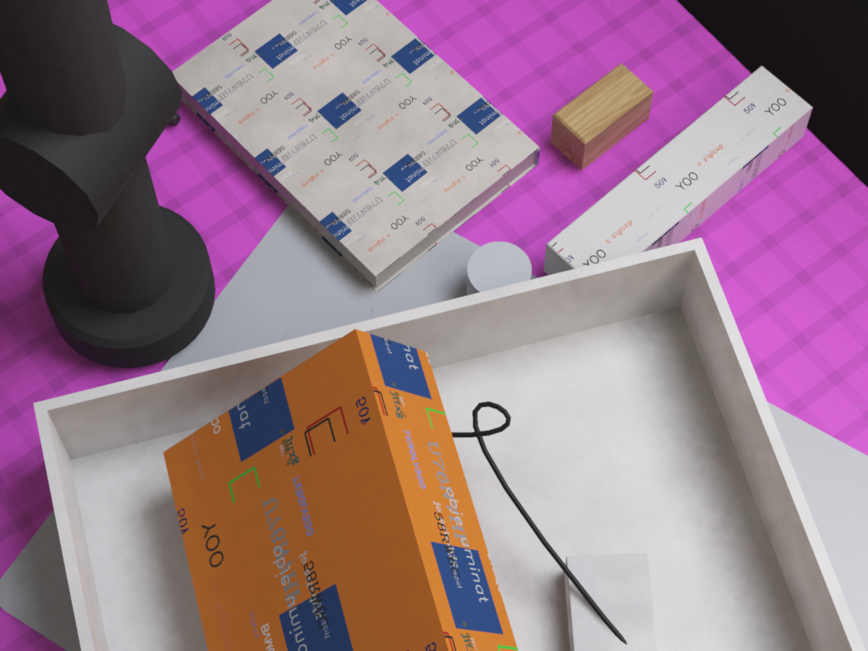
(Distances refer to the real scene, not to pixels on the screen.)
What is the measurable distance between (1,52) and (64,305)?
0.855 ft

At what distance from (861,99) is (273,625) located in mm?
670

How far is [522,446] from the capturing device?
1093 millimetres

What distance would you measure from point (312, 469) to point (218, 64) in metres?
0.349

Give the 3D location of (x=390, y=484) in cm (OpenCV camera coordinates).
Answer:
(-2.2, 8.2, 93.3)

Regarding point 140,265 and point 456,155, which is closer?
point 140,265

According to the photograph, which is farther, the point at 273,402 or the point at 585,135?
the point at 585,135

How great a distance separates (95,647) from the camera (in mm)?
970

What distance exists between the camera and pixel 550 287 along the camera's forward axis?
3.489 ft

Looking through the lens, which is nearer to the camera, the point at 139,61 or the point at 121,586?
the point at 139,61

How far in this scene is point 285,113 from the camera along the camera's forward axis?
3.874 ft

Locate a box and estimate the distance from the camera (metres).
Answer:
(687, 176), 1.140 metres

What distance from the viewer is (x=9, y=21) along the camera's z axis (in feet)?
2.749

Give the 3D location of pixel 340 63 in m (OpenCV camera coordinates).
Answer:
(-0.062, -0.173, 1.198)

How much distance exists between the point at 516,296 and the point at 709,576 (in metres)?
0.198

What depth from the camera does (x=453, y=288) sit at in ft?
3.758

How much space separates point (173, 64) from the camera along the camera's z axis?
122.6cm

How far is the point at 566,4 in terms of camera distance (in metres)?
1.247
